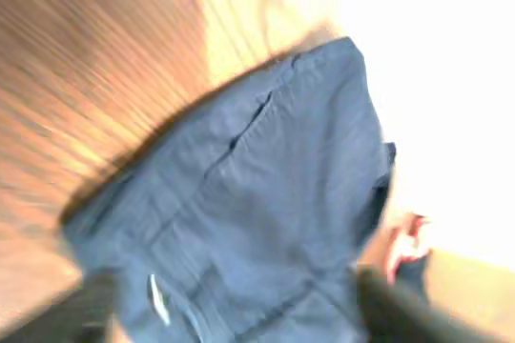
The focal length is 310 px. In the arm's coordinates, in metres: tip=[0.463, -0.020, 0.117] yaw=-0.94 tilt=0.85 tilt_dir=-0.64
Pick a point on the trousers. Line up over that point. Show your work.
Trousers: pixel (244, 210)
Where the gripper would land: (70, 191)
Gap right in the picture ≈ 0.143 m
Gap up in the picture ≈ -0.046 m
Picture right, in the arm's axes = (cos(yaw), sin(yaw)) = (cos(-0.94), sin(-0.94)) = (0.590, -0.808)
Picture up, in the arm's axes = (-sin(yaw), cos(yaw)) = (0.808, 0.590)
Move = gap right × picture right + gap up × picture up = 0.143 × (0.590, -0.808) + (-0.046) × (0.808, 0.590) = (0.047, -0.143) m
Goal = tip + move = (0.463, -0.020) + (0.047, -0.143) = (0.510, -0.163) m
Length of the move = √(0.047² + (-0.143)²) = 0.151 m
Lined up before moving (within 0.02 m)? 0.151 ≥ 0.02, so no
